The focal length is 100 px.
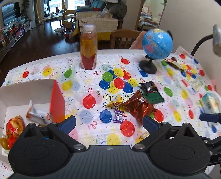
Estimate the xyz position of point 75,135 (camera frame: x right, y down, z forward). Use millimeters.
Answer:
(-96, 124, 261)

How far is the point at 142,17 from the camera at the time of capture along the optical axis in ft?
8.519

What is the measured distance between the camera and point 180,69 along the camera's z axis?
1.700 ft

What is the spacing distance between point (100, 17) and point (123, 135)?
1937 mm

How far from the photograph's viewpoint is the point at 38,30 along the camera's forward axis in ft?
8.303

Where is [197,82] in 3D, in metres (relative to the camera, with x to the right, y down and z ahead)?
(0.544, -0.060, 0.463)

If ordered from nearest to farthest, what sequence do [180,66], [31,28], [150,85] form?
[150,85], [180,66], [31,28]

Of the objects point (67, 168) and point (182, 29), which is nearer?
point (67, 168)

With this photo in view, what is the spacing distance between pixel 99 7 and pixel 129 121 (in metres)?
2.980

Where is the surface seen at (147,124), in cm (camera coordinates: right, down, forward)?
(4.7, 3.9, 11.5)

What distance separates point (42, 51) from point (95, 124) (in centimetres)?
220.9

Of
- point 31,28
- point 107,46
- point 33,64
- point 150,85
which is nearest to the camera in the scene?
point 150,85

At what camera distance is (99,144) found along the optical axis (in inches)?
10.08

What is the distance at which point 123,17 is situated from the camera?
1.601 metres

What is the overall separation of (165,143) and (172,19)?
3.824 feet

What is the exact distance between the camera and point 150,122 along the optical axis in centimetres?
11.0

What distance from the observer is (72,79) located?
38.1 centimetres

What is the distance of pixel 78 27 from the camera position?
159.7 centimetres

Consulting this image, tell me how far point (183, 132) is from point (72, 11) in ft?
15.227

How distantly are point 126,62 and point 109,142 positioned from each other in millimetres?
370

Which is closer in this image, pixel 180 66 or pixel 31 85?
pixel 31 85

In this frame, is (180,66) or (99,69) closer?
(99,69)

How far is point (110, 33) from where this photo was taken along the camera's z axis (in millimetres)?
1727
